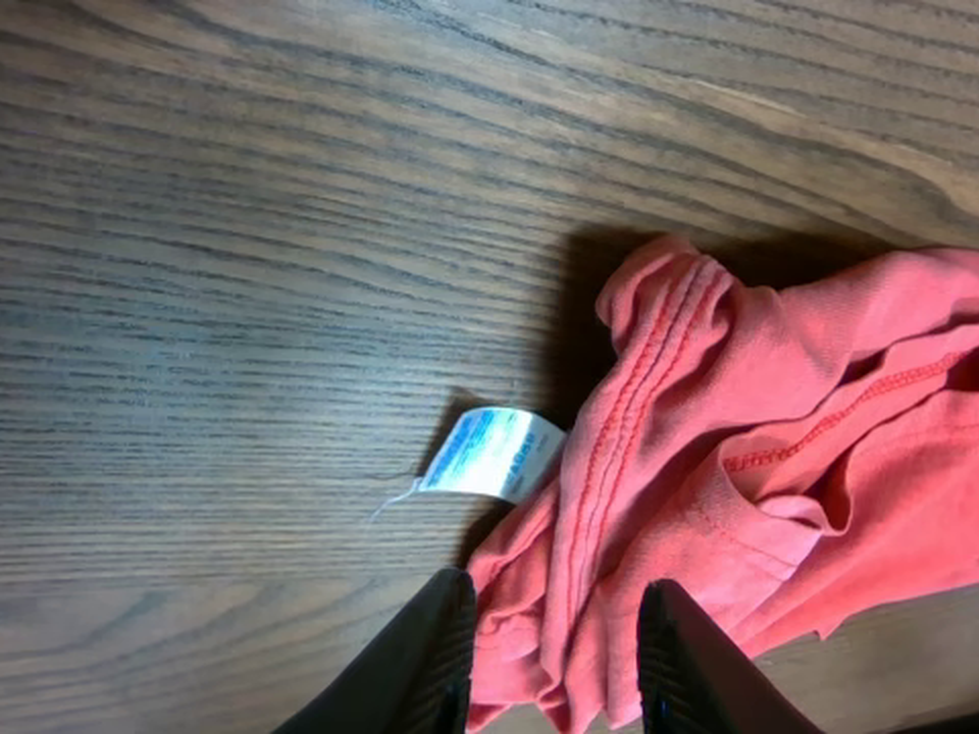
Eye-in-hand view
end effector to the red cloth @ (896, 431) axial ... 106 mm
the red cloth sideways correction ... Right 105 mm
distance from fingertips to the white tag ... 99 mm
